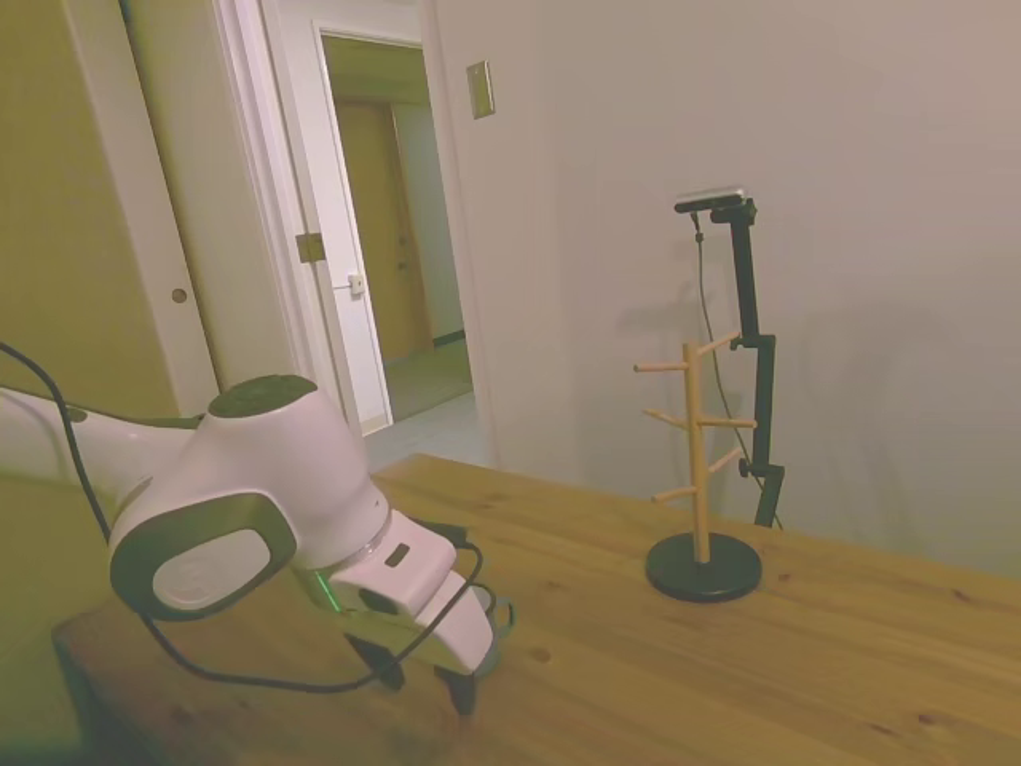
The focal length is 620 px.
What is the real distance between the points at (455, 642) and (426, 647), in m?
0.043
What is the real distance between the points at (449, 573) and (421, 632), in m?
0.051
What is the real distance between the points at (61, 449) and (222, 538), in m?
0.156
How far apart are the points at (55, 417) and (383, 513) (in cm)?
24.2
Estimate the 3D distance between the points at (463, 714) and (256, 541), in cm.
26.9
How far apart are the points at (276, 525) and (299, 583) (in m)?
0.163
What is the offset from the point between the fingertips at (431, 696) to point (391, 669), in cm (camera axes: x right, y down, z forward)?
-4.0, -2.1, 1.1
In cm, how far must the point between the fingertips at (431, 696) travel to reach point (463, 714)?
5.2
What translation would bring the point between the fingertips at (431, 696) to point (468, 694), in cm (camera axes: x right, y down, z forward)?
3.7, -2.0, -3.8
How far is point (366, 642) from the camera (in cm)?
57.5
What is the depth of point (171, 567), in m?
0.386
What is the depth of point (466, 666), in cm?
47.8
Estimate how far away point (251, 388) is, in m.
0.439
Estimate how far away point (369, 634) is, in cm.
53.6
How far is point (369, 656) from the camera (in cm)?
58.4
